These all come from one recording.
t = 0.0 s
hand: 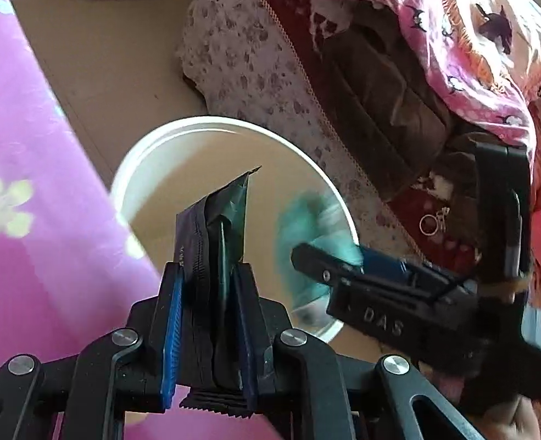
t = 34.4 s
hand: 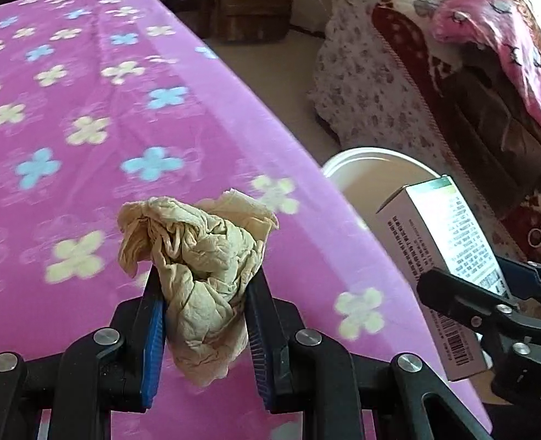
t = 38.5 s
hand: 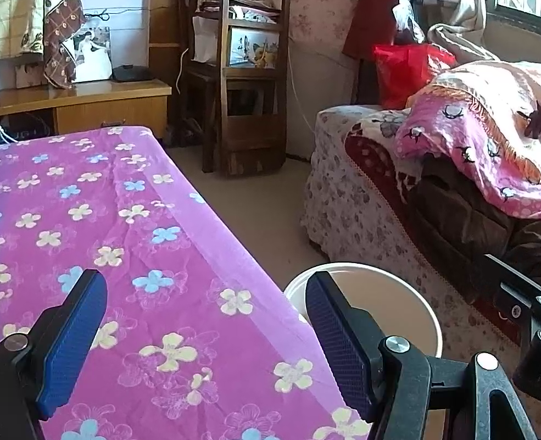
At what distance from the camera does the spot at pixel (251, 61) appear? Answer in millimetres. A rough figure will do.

around 1456 mm

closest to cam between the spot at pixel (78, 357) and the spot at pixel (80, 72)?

the spot at pixel (78, 357)

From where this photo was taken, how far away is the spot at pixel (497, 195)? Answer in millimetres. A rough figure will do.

around 615 mm

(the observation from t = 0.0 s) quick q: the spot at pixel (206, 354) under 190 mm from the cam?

yep

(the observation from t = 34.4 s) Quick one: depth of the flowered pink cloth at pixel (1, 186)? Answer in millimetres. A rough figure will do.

around 196 mm

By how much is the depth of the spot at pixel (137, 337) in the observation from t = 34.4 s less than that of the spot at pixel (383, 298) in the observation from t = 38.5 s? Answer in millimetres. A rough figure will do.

500 mm

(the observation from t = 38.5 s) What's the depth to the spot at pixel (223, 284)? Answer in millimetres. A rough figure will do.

around 379 mm

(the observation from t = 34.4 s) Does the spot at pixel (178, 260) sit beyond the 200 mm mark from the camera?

nope

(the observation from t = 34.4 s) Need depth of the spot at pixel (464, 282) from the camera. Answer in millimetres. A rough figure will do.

around 134 mm

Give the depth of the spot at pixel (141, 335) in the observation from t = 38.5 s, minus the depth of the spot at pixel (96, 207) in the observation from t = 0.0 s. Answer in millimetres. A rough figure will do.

134 mm

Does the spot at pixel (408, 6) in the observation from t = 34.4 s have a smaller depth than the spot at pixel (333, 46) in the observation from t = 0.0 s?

nope

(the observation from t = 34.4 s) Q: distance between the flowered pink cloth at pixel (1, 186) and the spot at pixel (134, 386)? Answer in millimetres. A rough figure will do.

around 226 mm

